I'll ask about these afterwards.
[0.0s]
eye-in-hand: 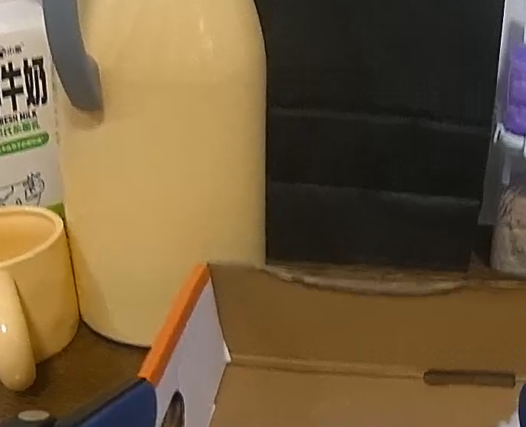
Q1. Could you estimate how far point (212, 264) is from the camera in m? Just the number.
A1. 0.320

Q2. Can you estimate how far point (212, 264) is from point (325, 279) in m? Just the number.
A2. 0.064

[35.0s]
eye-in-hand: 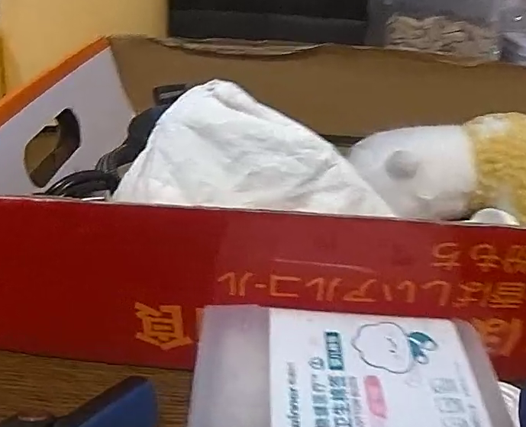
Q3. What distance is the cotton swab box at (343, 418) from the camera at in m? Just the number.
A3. 0.130

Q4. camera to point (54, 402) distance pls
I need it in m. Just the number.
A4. 0.185

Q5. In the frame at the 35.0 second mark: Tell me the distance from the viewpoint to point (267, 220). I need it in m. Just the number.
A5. 0.160

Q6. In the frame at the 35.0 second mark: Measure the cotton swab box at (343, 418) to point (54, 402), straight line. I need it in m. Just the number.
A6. 0.110

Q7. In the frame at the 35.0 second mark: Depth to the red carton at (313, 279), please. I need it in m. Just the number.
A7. 0.169

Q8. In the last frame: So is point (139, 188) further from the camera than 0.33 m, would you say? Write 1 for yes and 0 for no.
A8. 0

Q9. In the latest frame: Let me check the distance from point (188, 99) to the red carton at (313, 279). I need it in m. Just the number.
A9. 0.070

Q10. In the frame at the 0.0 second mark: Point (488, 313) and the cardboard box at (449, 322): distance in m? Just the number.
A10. 0.023

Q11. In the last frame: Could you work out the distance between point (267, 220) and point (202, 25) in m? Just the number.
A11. 0.400

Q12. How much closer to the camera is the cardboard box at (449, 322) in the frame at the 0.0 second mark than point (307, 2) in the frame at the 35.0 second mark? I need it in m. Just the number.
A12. 0.179

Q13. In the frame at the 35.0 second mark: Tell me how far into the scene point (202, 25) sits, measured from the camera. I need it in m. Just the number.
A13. 0.513

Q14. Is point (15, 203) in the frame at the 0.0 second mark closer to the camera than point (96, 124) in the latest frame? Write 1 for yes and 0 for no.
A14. 0

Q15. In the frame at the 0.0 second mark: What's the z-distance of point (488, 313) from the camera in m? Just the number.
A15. 0.307

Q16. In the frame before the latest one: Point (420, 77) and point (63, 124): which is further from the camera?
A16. point (420, 77)

